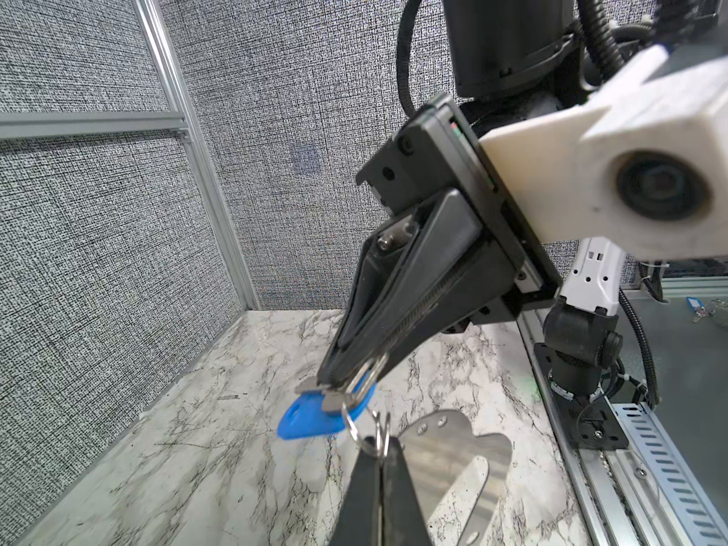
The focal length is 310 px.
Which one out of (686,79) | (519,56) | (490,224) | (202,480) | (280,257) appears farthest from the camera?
(280,257)

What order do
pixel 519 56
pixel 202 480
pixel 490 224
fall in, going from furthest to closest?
pixel 202 480
pixel 519 56
pixel 490 224

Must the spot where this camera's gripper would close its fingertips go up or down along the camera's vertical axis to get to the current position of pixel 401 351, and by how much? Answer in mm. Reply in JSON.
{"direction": "up", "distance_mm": 27}

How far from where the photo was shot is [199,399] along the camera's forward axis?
1.960 feet

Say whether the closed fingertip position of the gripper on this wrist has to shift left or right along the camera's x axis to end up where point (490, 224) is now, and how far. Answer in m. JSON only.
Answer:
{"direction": "right", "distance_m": 0.046}

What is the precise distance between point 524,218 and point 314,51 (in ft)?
2.198

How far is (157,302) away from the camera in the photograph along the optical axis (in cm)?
67.8

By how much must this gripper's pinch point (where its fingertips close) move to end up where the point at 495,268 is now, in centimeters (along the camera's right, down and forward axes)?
(4.9, -5.5, 2.5)

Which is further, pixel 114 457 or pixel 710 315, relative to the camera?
pixel 710 315

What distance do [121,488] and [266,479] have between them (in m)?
0.225

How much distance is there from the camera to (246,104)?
71.8 centimetres

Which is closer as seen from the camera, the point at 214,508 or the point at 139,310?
the point at 214,508

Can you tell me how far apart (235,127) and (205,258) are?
1.028 feet

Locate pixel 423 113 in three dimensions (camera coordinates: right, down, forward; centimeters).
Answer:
(2.3, -5.6, 11.4)

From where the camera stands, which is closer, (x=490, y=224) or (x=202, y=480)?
(x=490, y=224)

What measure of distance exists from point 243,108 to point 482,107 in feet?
2.293

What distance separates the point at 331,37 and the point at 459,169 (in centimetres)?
65.7

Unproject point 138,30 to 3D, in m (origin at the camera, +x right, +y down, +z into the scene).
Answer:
(-0.461, -0.465, 0.663)

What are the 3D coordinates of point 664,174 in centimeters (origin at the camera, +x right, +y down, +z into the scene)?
(6.5, -2.0, 6.3)

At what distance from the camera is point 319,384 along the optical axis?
11.3 cm

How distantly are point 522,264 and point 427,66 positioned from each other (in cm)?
61.2

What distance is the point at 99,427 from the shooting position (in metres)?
0.552

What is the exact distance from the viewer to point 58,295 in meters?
0.518

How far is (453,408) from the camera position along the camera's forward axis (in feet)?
1.570

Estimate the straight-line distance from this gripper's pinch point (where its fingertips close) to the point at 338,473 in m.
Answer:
0.390

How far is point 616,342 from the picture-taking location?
15.20 inches

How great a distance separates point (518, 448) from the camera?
40.4cm
